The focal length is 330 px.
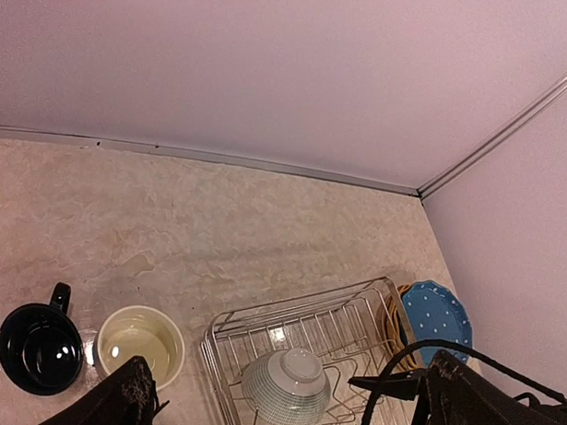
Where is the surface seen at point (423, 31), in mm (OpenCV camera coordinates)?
(225, -291, 436)

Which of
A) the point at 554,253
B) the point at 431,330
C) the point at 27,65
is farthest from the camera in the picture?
the point at 554,253

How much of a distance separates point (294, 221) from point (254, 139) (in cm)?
16.9

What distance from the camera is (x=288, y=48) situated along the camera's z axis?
1.409 feet

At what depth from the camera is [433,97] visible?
586 millimetres

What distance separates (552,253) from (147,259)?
0.890m

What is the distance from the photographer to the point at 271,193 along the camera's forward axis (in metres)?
0.601

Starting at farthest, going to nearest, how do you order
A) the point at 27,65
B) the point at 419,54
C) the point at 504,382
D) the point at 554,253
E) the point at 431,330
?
the point at 504,382, the point at 554,253, the point at 431,330, the point at 419,54, the point at 27,65

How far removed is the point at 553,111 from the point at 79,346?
1057 mm

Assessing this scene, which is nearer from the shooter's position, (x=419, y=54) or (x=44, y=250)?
(x=44, y=250)

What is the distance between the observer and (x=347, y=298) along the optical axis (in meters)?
0.565

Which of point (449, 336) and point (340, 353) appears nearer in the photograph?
point (340, 353)

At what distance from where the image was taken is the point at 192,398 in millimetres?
350

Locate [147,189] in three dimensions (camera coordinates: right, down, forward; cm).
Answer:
(-20.6, -3.5, 46.6)

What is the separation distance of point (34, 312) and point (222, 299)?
257 mm

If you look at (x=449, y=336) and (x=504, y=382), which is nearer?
(x=449, y=336)

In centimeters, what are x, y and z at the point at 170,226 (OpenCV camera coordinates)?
(-16.6, 2.0, 45.8)

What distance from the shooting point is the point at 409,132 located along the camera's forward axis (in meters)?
0.682

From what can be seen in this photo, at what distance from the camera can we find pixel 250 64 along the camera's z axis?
0.441m

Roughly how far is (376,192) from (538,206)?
0.449m

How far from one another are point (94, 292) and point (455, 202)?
3.059 feet

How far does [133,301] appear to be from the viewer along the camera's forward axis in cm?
37.6

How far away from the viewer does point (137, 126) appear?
0.493 m
